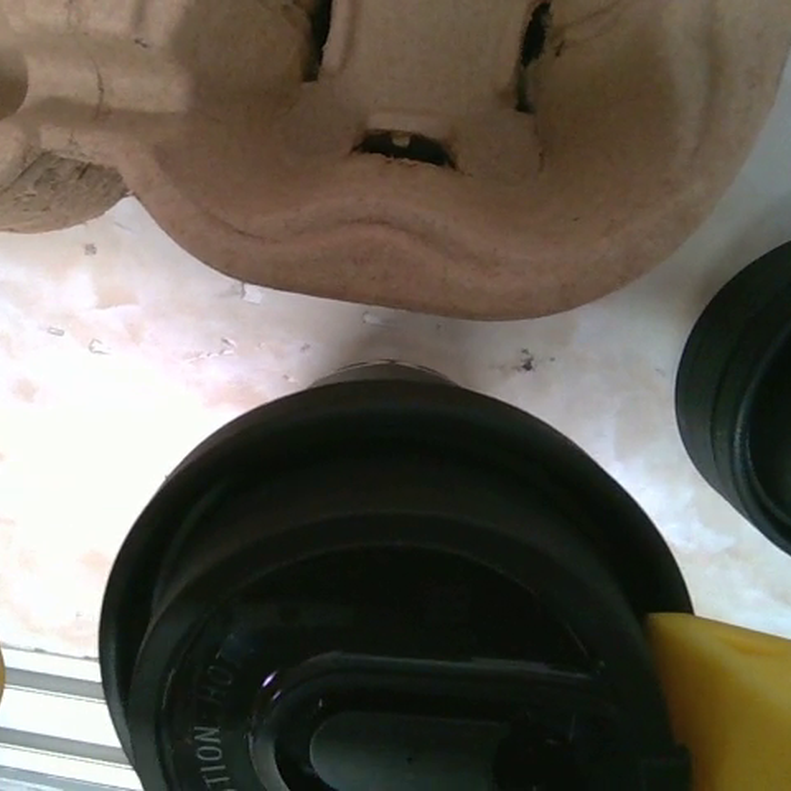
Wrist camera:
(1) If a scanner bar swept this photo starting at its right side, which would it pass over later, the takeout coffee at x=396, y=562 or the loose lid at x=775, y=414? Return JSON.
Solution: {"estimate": "the takeout coffee"}
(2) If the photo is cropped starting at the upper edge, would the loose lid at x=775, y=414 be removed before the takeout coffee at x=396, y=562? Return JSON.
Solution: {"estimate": "yes"}
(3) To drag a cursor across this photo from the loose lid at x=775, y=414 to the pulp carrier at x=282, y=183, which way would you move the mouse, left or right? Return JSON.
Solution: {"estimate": "left"}
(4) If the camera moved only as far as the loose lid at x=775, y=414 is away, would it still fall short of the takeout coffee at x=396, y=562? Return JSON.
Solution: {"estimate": "no"}
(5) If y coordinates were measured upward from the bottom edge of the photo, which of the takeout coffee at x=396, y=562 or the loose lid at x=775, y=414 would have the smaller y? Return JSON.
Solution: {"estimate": "the takeout coffee"}
